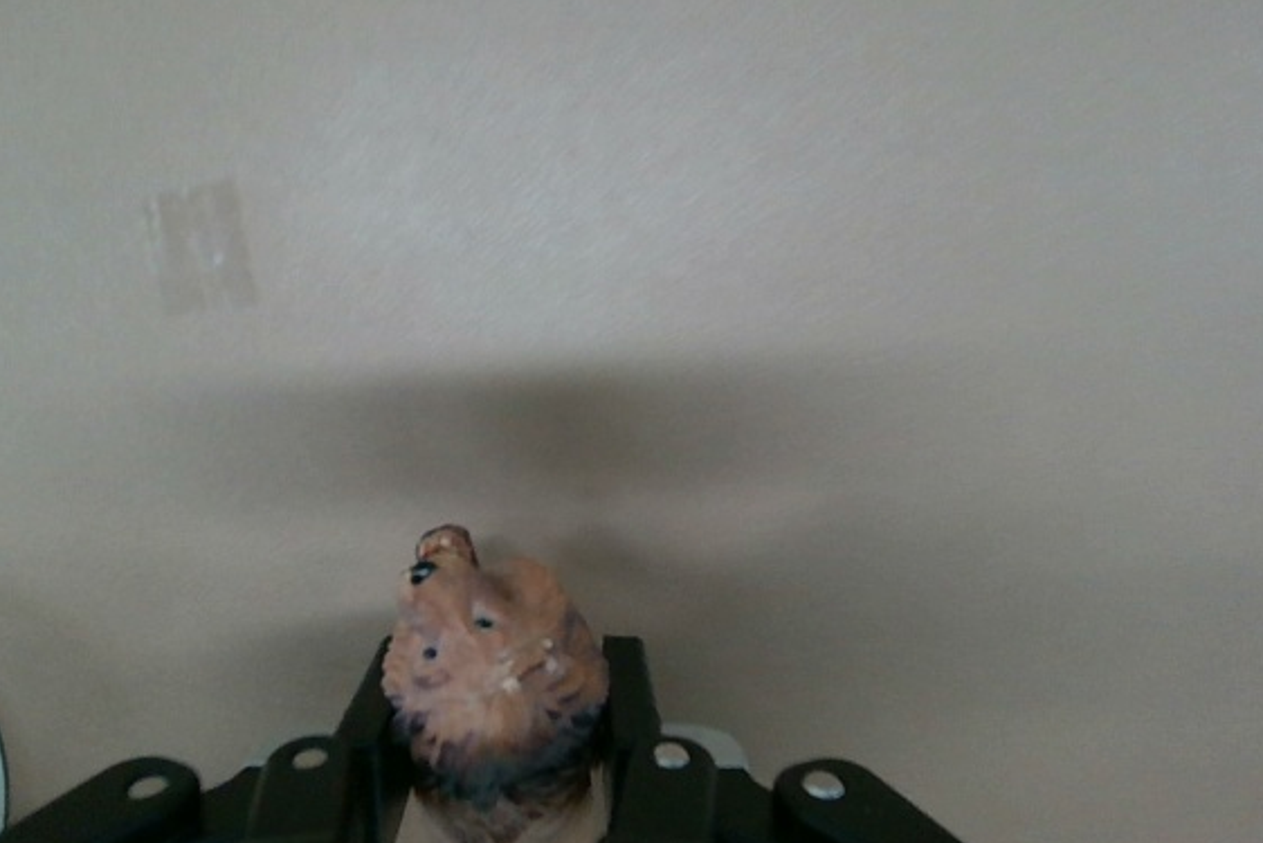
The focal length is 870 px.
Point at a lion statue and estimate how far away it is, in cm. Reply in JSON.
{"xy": [488, 662], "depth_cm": 12.1}
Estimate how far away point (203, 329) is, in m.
0.20
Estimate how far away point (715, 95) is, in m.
0.20
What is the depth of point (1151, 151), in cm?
20.2
